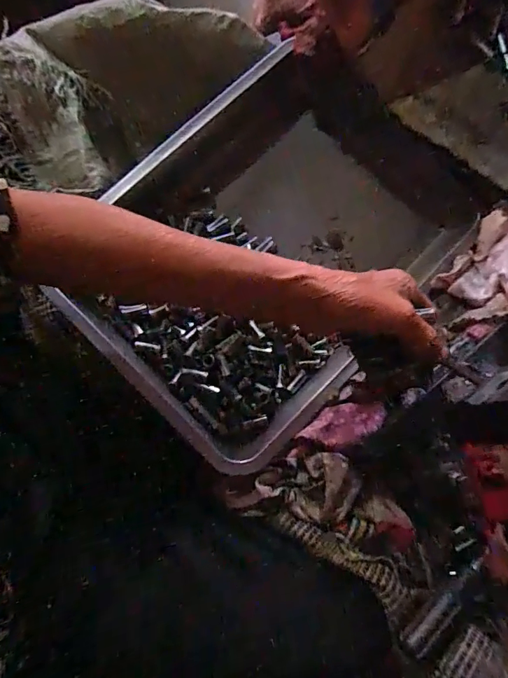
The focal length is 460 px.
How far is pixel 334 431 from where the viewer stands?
16.23 inches

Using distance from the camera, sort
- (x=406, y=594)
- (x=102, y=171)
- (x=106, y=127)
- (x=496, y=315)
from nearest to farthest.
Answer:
1. (x=406, y=594)
2. (x=496, y=315)
3. (x=102, y=171)
4. (x=106, y=127)

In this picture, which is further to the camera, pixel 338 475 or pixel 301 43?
pixel 301 43

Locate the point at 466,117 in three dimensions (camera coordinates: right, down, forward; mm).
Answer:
(207, -216, 451)

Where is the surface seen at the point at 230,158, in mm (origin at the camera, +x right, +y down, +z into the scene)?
(-24, -188, 482)

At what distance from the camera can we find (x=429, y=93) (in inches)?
17.82

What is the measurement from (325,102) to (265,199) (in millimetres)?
114

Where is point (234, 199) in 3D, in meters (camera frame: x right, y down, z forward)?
(-0.020, -0.147, 0.488)

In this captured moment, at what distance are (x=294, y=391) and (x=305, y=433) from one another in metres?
0.06

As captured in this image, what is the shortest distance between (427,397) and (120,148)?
0.45 m

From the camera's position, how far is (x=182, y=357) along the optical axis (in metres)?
0.43

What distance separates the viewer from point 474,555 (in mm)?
384

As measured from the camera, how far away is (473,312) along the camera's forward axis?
424 mm

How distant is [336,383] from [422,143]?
0.843 ft

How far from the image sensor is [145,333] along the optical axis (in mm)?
442

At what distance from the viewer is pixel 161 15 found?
0.48 m

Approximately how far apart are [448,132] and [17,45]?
0.43 metres

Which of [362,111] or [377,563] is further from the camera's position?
[362,111]

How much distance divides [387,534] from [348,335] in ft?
0.60

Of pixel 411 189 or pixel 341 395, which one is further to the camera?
pixel 411 189

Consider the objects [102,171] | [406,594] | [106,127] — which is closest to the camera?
[406,594]

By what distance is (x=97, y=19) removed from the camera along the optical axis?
47.6cm

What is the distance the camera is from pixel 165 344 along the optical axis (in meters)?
0.44
